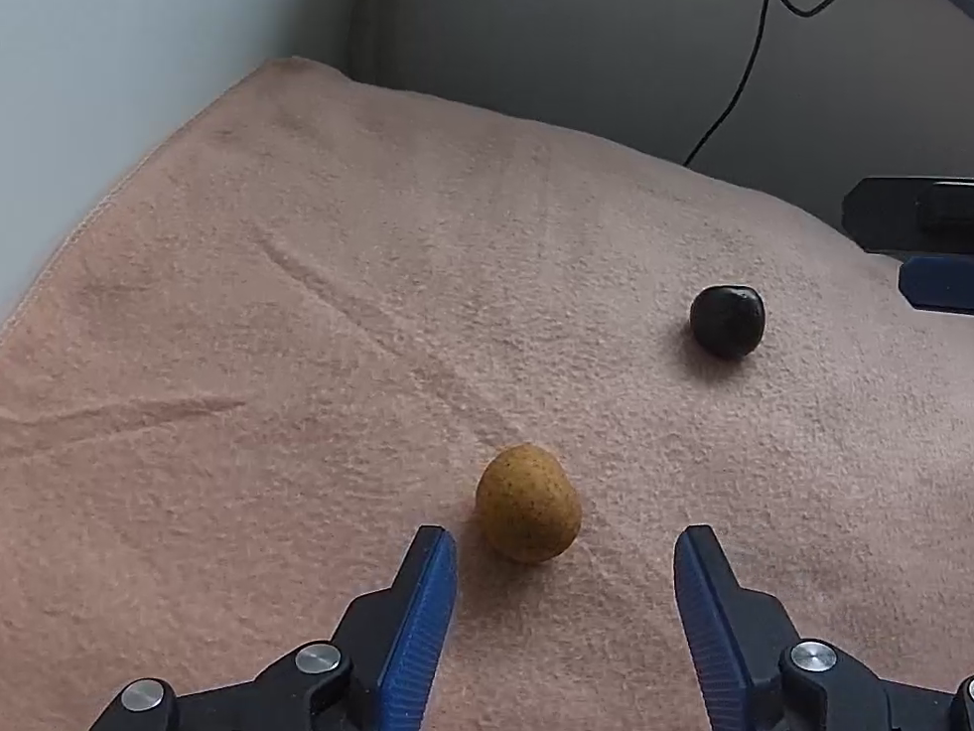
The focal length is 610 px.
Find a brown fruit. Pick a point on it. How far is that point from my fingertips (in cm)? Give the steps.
Where the fingertips would meet: at (565, 544), depth ~ 13.1 cm
Brown fruit: at (530, 511), depth ~ 13.4 cm
Ahead = object depth - fingertip depth = 13.4 - 13.1 = 0.3 cm
Right of the fingertips ~ -0.8 cm
Down from the fingertips ~ -0.7 cm
Distance = sqrt(ahead**2 + right**2 + down**2) = sqrt(0.3**2 + (-0.8)**2 + (-0.7)**2) = 1.1 cm
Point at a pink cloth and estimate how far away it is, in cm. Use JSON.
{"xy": [288, 345], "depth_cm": 16.3}
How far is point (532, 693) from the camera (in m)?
0.125
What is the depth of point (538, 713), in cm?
12.2
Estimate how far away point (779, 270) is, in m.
0.256
